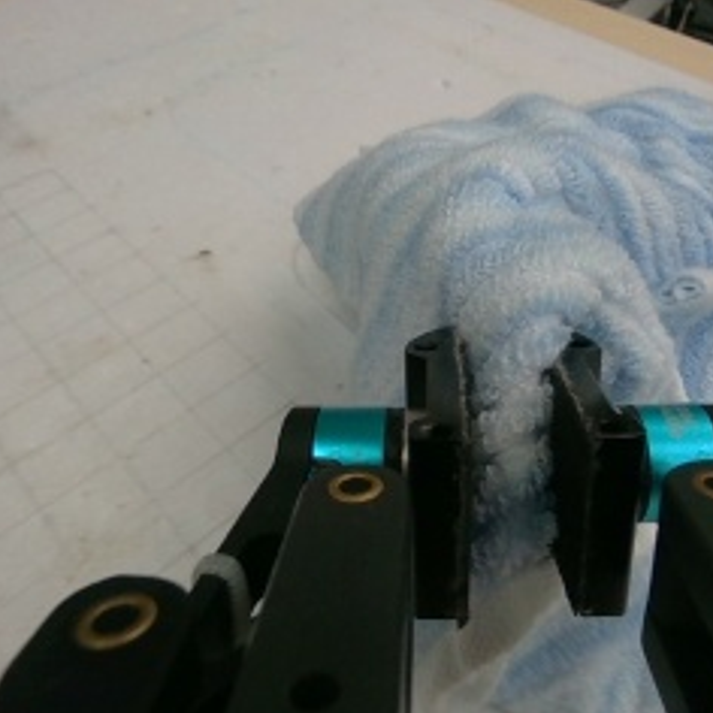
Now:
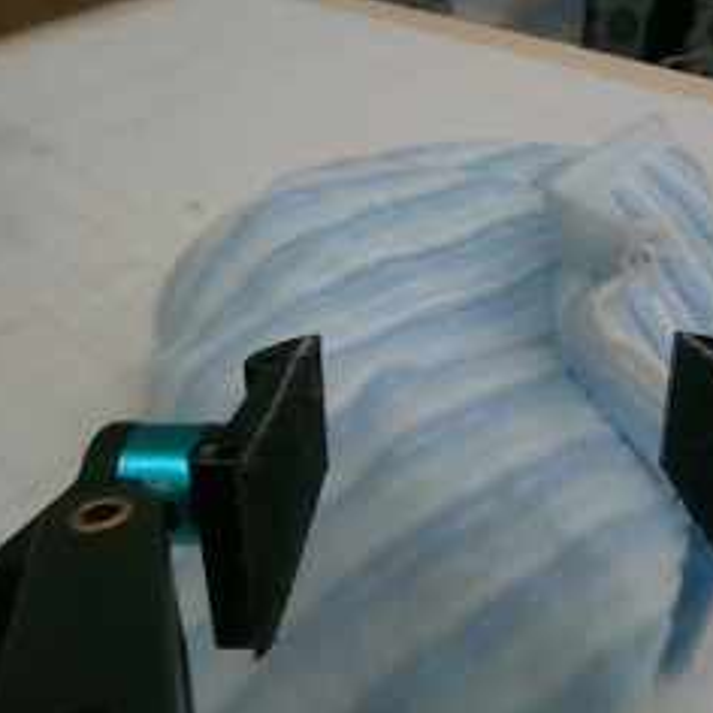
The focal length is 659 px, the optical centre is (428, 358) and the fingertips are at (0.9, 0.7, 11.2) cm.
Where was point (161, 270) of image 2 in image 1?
[147, 362]
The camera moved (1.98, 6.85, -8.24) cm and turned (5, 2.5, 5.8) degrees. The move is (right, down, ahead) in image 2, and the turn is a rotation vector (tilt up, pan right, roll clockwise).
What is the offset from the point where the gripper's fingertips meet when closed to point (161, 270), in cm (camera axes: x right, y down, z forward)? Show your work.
Same point in image 1: (147, 362)
Lens distortion: small
Without the rotation = (147, 362) rotated by (-5, -2.5, -5.8) degrees = (115, 451)
Disparity in y = 451 - 270 = 181 px
Pixels from centre = 451 - 358 = 93 px
Depth = (focal length * move down - pixels from centre * move ahead) / disparity = (659 * 6.85 - 93 * (-8.24)) / 181 = (4514.15 - (-766.32)) / 181 = 5280.47 / 181 = 29.2 cm
Right of the camera = (x - centre x) * depth / focal length = (161 - 428) * 29.2 / 659 = -11.8 cm
Down from the camera = (y - centre y) * depth / focal length = (270 - 358) * 29.2 / 659 = -3.9 cm
From the fingertips = (right, down, depth) - fingertips = (-11.8, -3.9, 29.2) - (0.9, 0.7, 11.2) = (-12.7, -4.6, 18.0) cm
Would the fingertips close on that exact spot? no
